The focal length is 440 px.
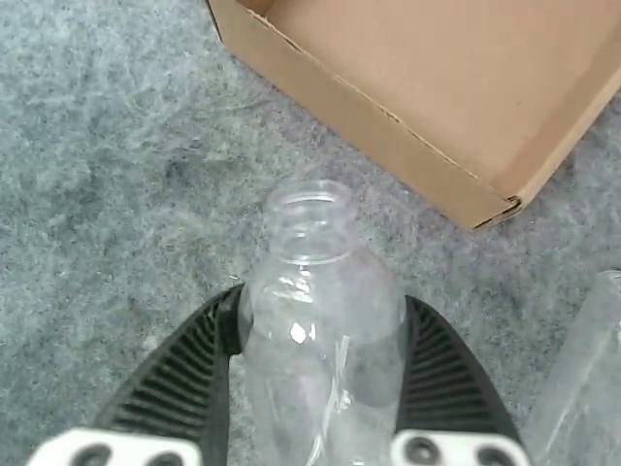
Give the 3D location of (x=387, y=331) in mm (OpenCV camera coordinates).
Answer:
(18, 26, 117)

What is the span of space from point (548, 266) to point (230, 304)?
0.501ft

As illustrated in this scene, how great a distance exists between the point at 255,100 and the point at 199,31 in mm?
47

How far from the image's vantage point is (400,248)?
20.5 centimetres

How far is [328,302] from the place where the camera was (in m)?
0.12

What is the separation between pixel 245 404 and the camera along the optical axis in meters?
0.19

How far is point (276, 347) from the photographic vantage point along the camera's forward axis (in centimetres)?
11.8

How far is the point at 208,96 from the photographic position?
0.713 ft

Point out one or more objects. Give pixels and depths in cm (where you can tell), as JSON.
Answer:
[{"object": "cardboard box", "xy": [437, 97], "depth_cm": 21.3}, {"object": "clear bottle", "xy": [325, 331]}]

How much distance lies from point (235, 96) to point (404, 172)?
9.2 centimetres

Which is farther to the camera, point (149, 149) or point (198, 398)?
point (149, 149)

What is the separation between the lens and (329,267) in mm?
123

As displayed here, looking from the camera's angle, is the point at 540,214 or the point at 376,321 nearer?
the point at 376,321

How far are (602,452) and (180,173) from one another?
0.749 ft

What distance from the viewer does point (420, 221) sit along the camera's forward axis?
0.677 ft

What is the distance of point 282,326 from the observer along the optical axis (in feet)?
0.39

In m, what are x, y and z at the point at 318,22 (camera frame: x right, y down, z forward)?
(0.000, -0.106, 0.220)
